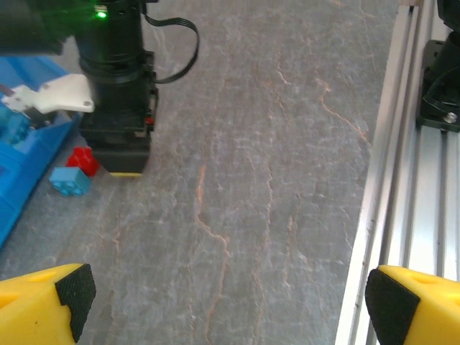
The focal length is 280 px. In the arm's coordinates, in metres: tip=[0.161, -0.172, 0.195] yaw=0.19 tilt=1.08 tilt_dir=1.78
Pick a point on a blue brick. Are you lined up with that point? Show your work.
Blue brick: pixel (70, 181)
Going straight down, the gripper lands at: (242, 339)
Offset right in the image: about -0.195 m
Offset up in the image: about 0.158 m
Image right, in the arm's axes = (cos(yaw), sin(yaw)) = (cos(0.19), sin(0.19)) = (0.982, 0.189)
Image up, in the arm's axes = (-sin(yaw), cos(yaw)) = (-0.189, 0.982)
Move = offset right * image right + offset up * image up = -0.195 * (0.982, 0.189) + 0.158 * (-0.189, 0.982) = (-0.221, 0.118) m
New position = tip + move = (0.161, -0.172) + (-0.221, 0.118) = (-0.060, -0.054) m
Distance to move = sqrt((-0.221)^2 + 0.118^2) = 0.251 m
Lined up (within 0.02 m)? 0.251 >= 0.02, so no
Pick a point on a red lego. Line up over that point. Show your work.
Red lego: pixel (82, 158)
Going straight down, the gripper lands at: (242, 339)
Offset right in the image: about -0.199 m
Offset up in the image: about 0.200 m
Image right, in the arm's axes = (cos(yaw), sin(yaw)) = (cos(0.19), sin(0.19)) = (0.982, 0.189)
Image up, in the arm's axes = (-sin(yaw), cos(yaw)) = (-0.189, 0.982)
Move = offset right * image right + offset up * image up = -0.199 * (0.982, 0.189) + 0.200 * (-0.189, 0.982) = (-0.233, 0.159) m
New position = tip + move = (0.161, -0.172) + (-0.233, 0.159) = (-0.072, -0.013) m
Distance to move = sqrt((-0.233)^2 + 0.159^2) = 0.282 m
Lined up already (within 0.02 m)? 0.282 >= 0.02, so no
